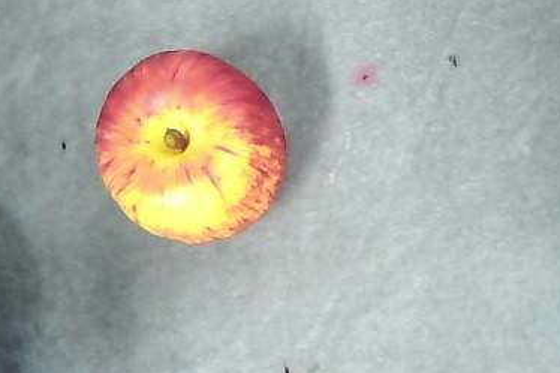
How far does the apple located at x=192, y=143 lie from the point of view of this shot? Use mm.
roughly 255 mm
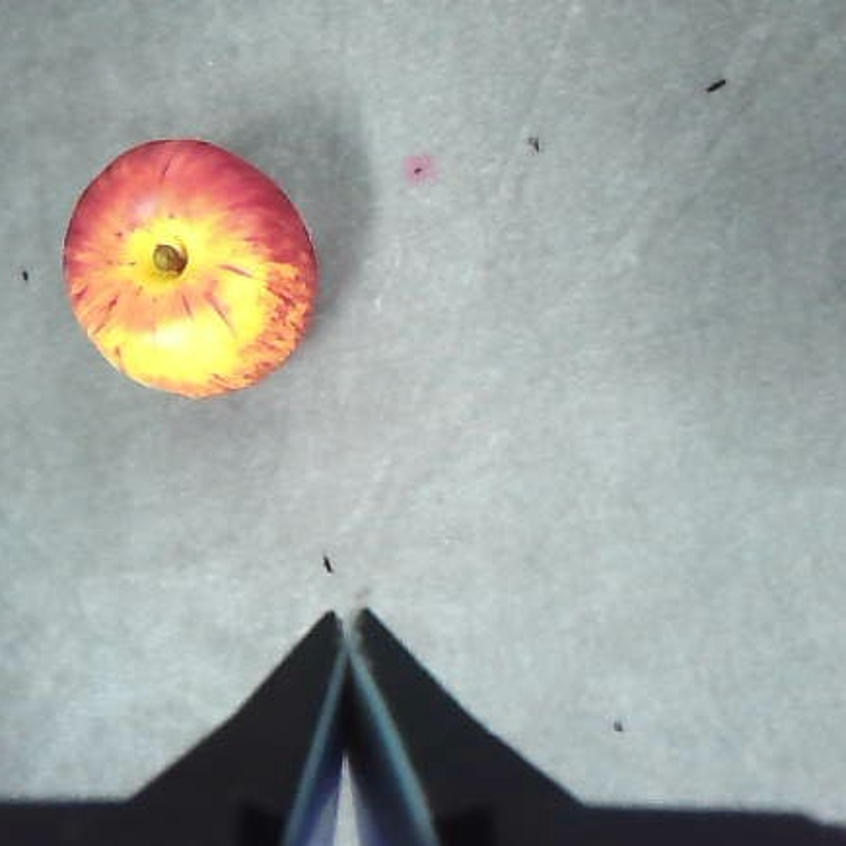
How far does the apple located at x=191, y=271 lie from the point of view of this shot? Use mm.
roughly 251 mm
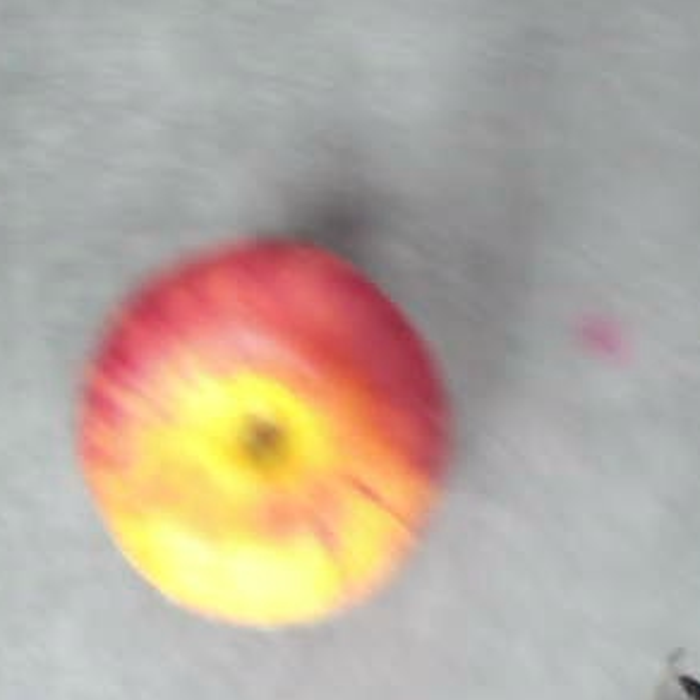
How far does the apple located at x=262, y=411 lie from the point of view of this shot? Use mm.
roughly 200 mm
